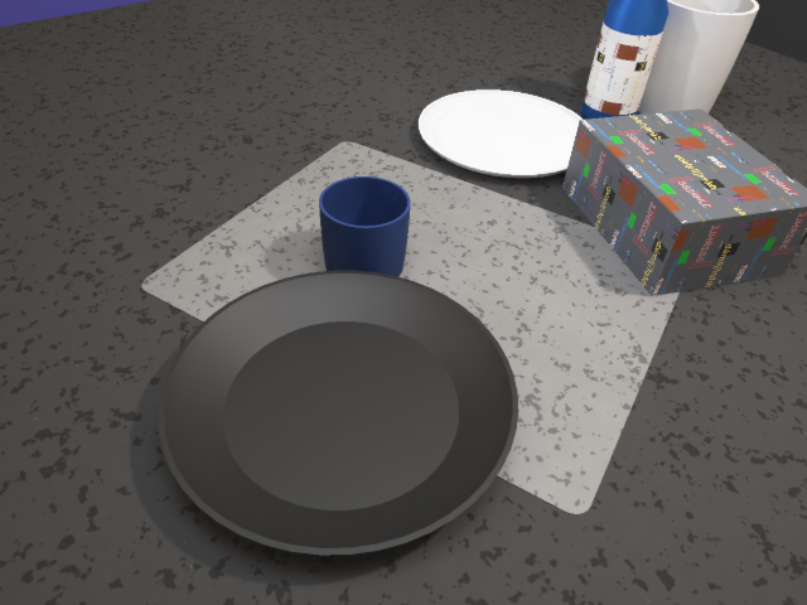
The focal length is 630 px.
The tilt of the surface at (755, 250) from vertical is 0°.
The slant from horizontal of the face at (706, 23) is 89°.
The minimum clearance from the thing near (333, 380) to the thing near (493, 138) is 6.9 inches.
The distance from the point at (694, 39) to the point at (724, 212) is 10.4 inches.
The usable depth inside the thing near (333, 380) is 0.7 inches.
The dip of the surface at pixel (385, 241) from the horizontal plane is 89°.
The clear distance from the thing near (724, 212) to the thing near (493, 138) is 0.4 inches.
